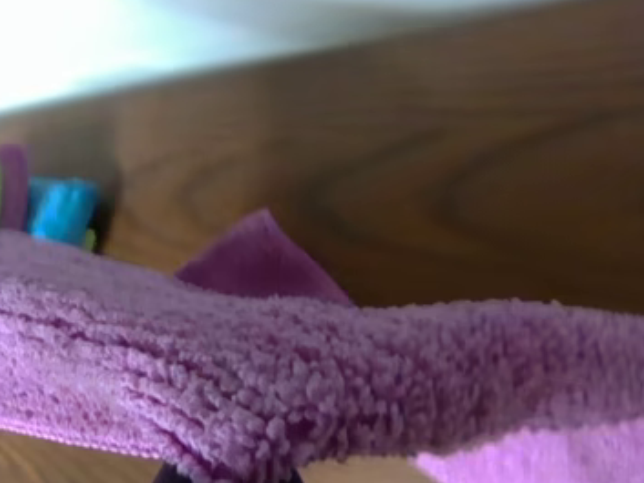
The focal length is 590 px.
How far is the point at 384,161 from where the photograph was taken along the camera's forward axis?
355mm

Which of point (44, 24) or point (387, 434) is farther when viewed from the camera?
point (44, 24)

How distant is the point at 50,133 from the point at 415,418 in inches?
22.70

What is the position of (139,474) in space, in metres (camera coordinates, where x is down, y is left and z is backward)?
(0.164, 0.128, -0.400)

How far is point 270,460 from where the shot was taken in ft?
0.242

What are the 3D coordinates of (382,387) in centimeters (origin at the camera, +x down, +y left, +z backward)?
(2.4, -0.9, -9.9)

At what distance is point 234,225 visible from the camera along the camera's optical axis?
0.407 metres

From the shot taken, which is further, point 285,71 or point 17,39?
point 17,39

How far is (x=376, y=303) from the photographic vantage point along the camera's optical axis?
33.7 cm

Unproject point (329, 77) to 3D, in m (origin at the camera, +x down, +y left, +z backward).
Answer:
(-0.108, -0.003, -0.393)

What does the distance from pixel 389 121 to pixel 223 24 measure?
0.150 metres

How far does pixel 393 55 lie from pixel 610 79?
12.1 centimetres

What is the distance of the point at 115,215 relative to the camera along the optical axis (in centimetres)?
48.3

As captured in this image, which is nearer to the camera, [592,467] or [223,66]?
[592,467]

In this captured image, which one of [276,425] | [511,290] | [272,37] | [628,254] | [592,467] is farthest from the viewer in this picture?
[272,37]

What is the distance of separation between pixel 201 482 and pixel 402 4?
0.353 metres

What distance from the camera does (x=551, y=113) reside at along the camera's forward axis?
0.311 metres

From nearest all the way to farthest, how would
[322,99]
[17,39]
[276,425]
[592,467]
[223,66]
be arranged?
[276,425] < [592,467] < [322,99] < [223,66] < [17,39]

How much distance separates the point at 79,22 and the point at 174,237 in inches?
7.54

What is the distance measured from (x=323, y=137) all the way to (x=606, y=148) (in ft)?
0.521

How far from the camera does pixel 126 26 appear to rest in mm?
442

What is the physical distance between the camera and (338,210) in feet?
1.196

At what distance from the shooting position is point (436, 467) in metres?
0.298
